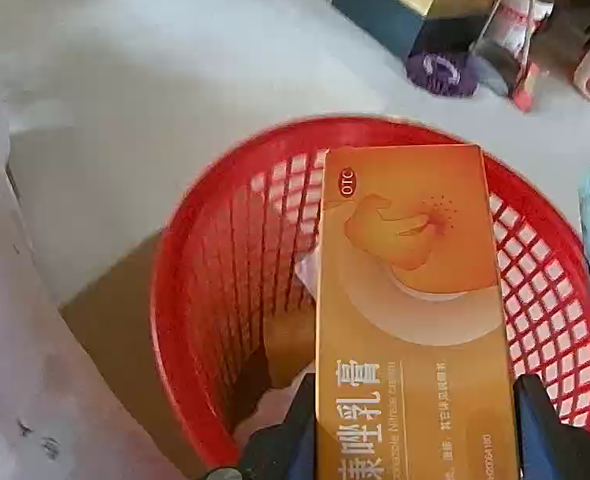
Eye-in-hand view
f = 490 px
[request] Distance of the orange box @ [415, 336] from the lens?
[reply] About 10.7 cm.
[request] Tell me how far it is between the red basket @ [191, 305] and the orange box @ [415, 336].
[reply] About 9.8 cm.
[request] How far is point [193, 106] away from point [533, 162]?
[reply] About 119.2 cm.
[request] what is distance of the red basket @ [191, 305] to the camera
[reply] About 17.9 cm.
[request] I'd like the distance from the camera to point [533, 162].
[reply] About 158.3 cm.
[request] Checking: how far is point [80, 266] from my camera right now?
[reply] About 108.4 cm.
